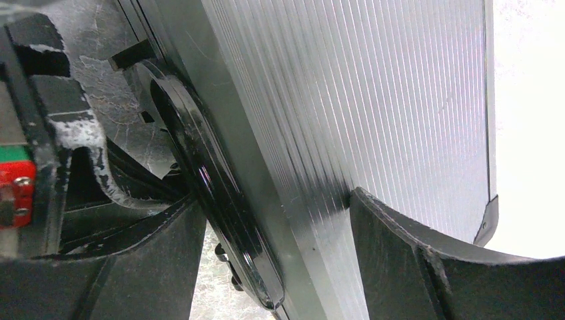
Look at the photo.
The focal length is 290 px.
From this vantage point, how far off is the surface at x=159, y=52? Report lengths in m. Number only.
0.115
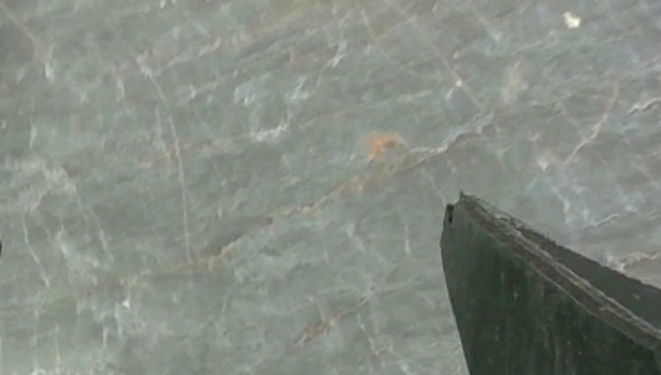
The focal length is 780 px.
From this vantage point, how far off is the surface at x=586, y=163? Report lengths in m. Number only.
0.404
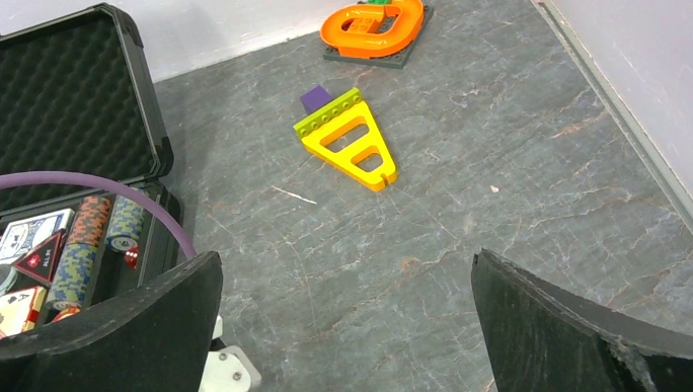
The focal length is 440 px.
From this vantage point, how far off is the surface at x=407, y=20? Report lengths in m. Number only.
0.619
